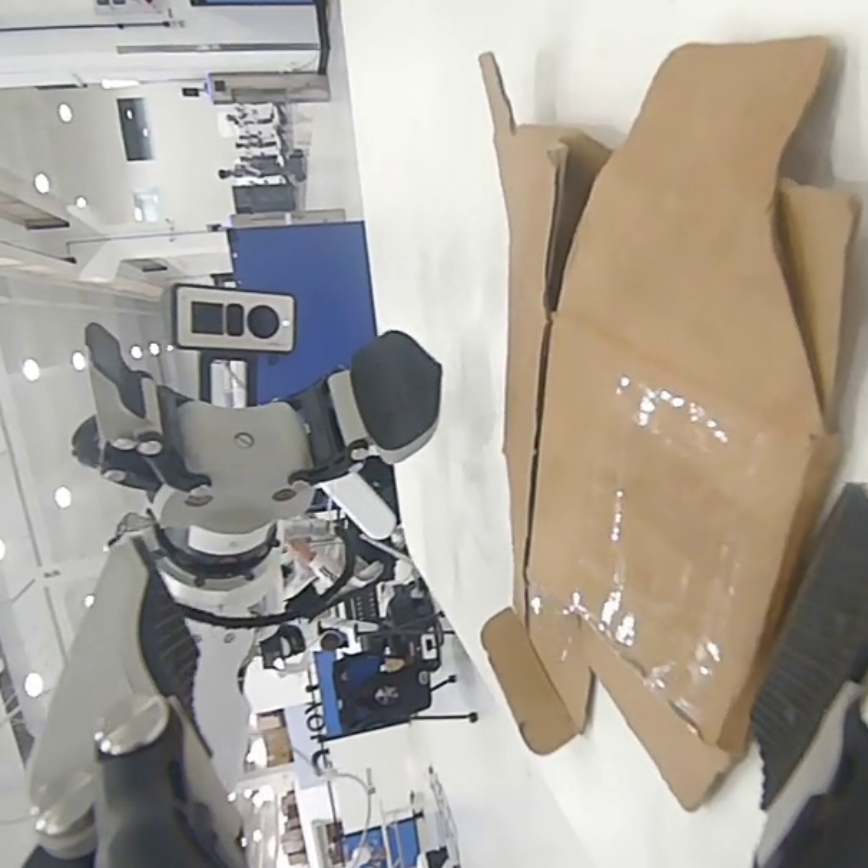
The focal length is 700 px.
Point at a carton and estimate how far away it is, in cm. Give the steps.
Pixel: (672, 451)
Endpoints: (669, 56), (671, 788)
Size in the image = √((671 - 669)² + (788 - 56)²) = 732 px
Actual size ≈ 17.3 cm
Depth = focal length × actual size / size in the image = 700 × 17.3 / 732 = 16.5 cm
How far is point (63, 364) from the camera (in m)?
6.335
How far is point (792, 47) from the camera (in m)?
0.112
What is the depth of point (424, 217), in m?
0.399
